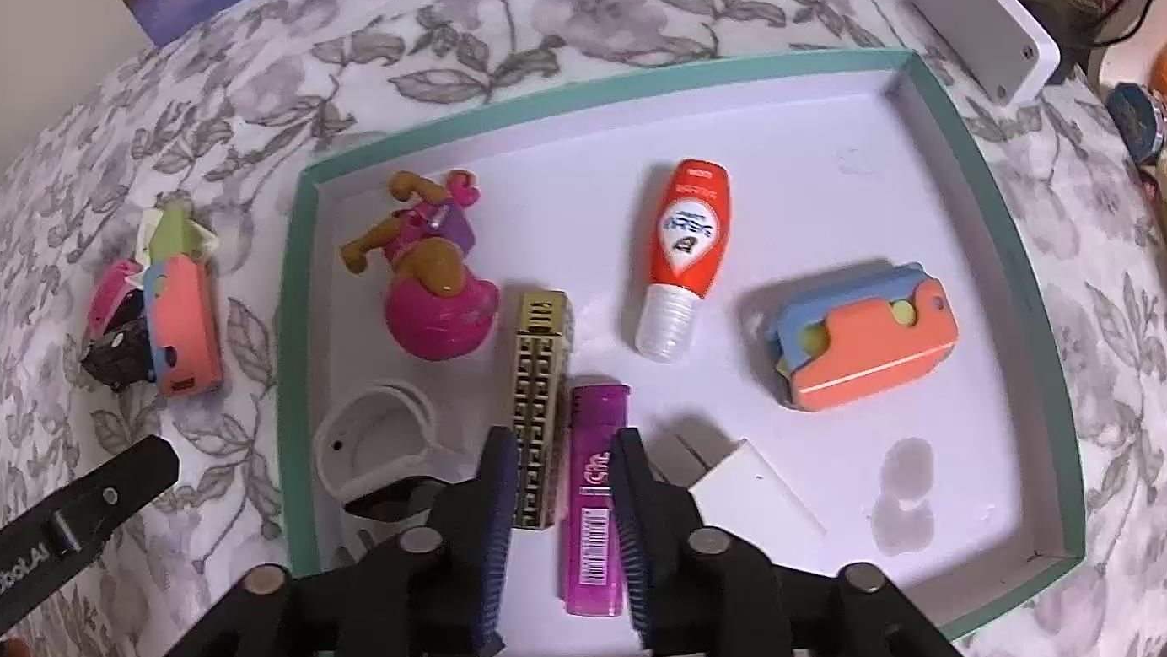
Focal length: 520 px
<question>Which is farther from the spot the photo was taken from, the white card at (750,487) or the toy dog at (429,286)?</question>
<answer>the toy dog</answer>
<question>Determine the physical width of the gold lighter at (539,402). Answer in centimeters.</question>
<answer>1.7 centimeters</answer>
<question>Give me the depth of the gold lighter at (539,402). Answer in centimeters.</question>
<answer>16.6 centimeters</answer>
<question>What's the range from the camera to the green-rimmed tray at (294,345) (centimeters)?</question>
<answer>19.2 centimeters</answer>
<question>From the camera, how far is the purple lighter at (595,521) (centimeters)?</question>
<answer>15.9 centimeters</answer>
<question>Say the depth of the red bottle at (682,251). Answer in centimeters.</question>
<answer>17.4 centimeters</answer>
